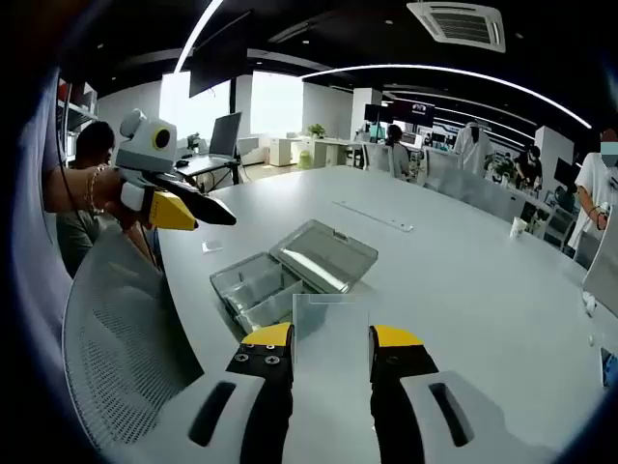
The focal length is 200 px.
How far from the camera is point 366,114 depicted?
358.9 cm

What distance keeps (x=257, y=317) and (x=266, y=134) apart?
526.7 centimetres

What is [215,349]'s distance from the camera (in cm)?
22.3

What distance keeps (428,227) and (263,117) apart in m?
5.081

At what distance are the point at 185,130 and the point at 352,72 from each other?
14.441ft

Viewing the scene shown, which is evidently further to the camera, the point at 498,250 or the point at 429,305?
the point at 498,250

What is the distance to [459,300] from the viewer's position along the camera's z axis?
1.054 ft

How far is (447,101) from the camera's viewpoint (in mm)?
4072

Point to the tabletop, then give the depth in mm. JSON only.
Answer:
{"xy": [463, 290], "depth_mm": 345}

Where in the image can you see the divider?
[331, 333]

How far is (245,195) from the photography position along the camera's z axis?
2.480 feet

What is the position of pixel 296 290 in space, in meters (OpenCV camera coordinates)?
(-0.039, 0.078, 0.285)

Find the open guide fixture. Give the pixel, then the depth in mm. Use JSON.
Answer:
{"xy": [290, 275], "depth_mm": 316}

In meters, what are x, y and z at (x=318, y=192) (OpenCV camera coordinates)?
(-0.025, -0.175, 0.813)

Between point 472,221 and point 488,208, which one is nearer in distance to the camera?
point 472,221

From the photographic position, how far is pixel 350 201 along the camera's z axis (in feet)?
2.441

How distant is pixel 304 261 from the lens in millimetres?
350

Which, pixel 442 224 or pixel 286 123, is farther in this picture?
pixel 286 123

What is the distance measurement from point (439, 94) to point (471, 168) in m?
3.935

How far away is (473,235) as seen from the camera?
1.866 feet
